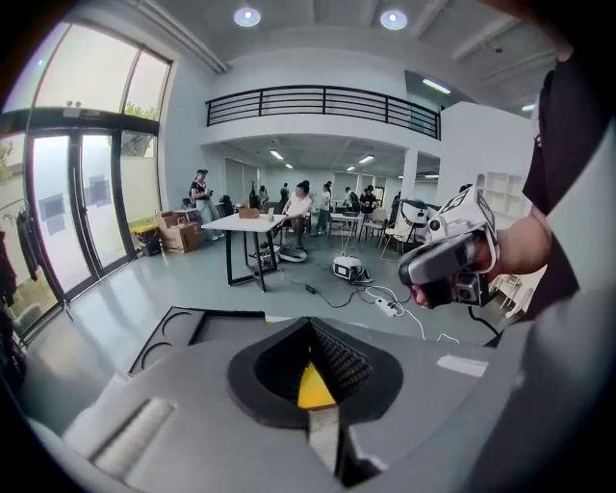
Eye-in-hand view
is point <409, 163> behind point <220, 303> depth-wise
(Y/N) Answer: Y
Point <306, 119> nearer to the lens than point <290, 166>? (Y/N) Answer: Y
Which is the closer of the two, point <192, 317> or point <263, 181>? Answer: point <192, 317>
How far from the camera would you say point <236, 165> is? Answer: about 4.76 metres
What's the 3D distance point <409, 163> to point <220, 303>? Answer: about 4.46 metres
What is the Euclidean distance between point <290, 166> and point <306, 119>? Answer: about 2.53 metres
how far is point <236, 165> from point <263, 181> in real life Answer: about 1.23 metres
